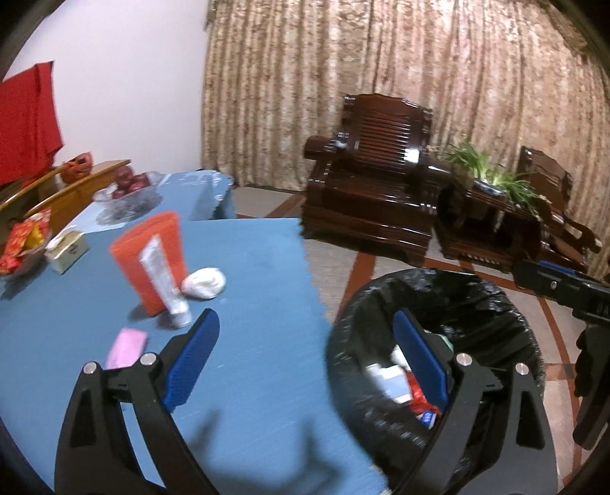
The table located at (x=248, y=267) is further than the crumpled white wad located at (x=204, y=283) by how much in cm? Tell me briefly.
9.0 centimeters more distance.
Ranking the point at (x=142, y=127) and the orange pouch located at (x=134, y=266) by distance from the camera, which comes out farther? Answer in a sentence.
The point at (x=142, y=127) is the more distant one.
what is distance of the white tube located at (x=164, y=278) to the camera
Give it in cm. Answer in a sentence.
It's roughly 25.6 centimeters from the lens.
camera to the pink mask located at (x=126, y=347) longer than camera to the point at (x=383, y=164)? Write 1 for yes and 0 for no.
0
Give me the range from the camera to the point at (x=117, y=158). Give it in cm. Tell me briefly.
130.9 centimeters or so.
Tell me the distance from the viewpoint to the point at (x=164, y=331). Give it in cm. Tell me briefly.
27.5 centimeters from the camera.
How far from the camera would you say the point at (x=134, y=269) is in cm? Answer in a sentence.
The point at (x=134, y=269) sits about 22.8 centimeters away.
